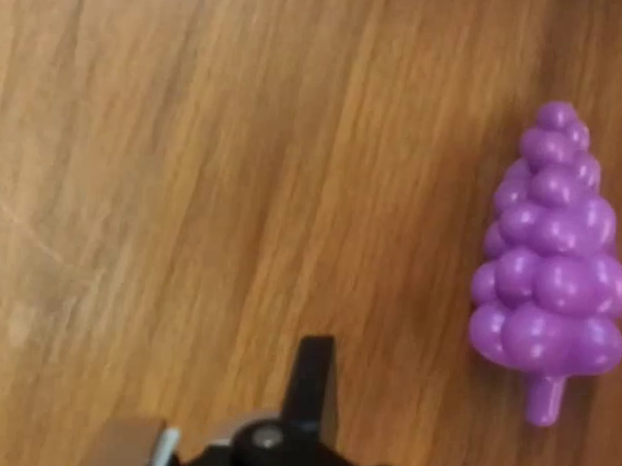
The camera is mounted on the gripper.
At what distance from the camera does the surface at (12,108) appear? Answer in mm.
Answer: 210
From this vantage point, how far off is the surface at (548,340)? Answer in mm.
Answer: 182
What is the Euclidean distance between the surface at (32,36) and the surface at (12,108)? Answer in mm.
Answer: 20
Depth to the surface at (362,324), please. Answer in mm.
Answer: 216
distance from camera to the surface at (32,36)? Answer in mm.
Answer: 210
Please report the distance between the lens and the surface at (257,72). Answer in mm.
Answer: 212
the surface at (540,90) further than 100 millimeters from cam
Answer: yes
